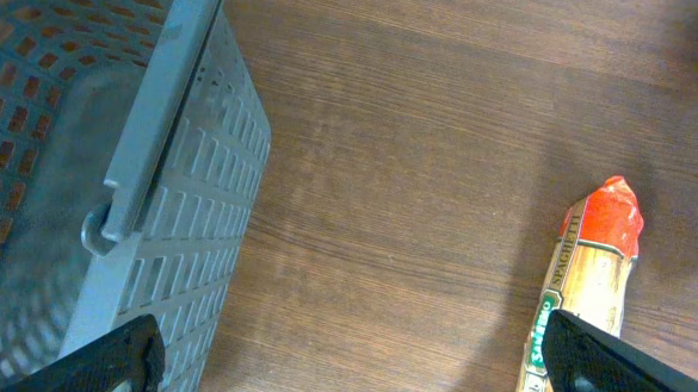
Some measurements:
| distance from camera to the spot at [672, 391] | 6 centimetres |
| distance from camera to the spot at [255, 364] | 40 centimetres |
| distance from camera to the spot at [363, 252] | 41 centimetres |
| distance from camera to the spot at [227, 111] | 26 centimetres |
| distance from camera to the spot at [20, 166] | 39 centimetres |
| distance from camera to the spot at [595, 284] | 34 centimetres |
